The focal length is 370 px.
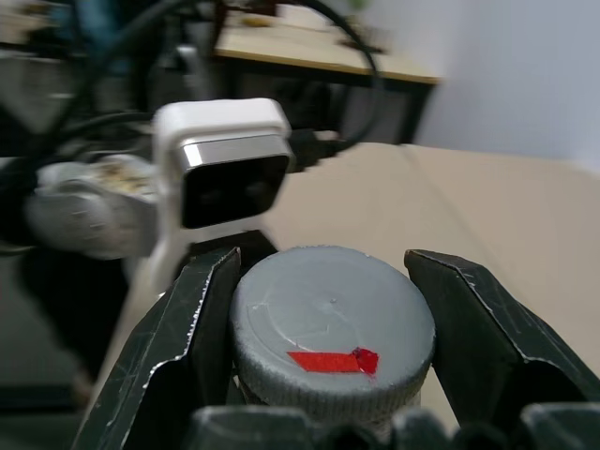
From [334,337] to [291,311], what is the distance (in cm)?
1.1

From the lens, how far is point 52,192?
0.224 metres

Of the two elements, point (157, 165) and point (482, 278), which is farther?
point (157, 165)

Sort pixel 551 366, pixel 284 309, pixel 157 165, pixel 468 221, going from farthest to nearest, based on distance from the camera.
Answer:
pixel 468 221 → pixel 157 165 → pixel 284 309 → pixel 551 366

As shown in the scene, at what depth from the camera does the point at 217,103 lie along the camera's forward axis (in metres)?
0.130

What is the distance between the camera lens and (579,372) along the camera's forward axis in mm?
58

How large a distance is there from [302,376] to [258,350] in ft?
0.033

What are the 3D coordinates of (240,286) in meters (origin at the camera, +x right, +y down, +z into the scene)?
(-0.013, 0.015, 0.088)

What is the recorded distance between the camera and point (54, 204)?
226 millimetres

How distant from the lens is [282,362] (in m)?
0.070

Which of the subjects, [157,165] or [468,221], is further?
[468,221]

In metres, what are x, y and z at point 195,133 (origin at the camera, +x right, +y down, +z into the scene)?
(-0.034, -0.030, 0.124)

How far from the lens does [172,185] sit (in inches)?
5.14

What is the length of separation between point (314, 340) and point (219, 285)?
2.2cm

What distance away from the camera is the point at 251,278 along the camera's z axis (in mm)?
89

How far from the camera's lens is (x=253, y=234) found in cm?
16.9

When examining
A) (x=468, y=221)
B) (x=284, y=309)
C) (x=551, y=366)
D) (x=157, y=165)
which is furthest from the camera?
(x=468, y=221)

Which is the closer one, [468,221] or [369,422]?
[369,422]

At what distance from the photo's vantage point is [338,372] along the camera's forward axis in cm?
6.8

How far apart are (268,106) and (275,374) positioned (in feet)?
0.323

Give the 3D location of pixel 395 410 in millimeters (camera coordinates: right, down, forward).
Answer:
(18, 35, 68)

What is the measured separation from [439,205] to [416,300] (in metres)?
0.470

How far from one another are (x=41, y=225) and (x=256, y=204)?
0.170m
